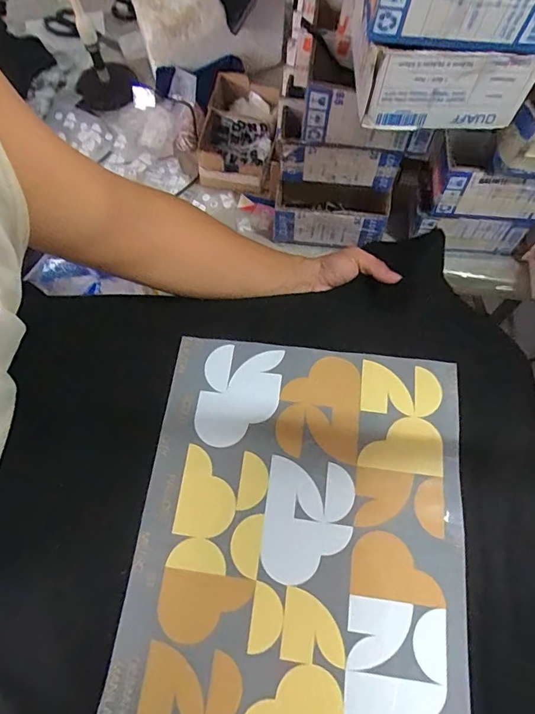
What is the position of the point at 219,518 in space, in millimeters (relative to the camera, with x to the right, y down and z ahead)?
(-43, 147, 414)

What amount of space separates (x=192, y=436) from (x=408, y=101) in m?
0.380

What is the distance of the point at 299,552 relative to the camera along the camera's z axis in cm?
40.1

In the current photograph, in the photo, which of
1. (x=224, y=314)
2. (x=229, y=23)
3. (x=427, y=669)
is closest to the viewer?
(x=427, y=669)

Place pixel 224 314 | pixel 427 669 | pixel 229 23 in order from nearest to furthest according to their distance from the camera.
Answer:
pixel 427 669
pixel 224 314
pixel 229 23

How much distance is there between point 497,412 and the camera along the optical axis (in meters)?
0.439

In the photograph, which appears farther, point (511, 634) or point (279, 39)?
point (279, 39)

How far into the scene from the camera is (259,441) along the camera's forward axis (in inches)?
17.37

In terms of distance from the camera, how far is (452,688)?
0.362 m

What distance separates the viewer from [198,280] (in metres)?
0.475

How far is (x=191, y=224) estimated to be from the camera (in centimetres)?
45.4

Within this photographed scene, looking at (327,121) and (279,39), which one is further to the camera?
(279,39)

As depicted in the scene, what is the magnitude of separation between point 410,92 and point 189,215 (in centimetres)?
23.7

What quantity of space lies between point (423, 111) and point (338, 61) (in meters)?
0.159

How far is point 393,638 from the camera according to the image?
14.80 inches

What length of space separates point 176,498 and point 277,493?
9.4cm

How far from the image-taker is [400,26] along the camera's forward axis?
370mm

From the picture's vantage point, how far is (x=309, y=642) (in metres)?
0.376

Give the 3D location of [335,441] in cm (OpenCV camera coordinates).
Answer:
(6.6, 8.2, 44.2)

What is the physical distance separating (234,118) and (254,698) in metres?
0.747

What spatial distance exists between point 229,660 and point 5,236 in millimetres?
365

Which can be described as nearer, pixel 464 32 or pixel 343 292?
pixel 464 32

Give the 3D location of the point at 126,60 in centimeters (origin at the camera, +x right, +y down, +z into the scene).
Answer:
(-27.1, -57.2, 87.9)
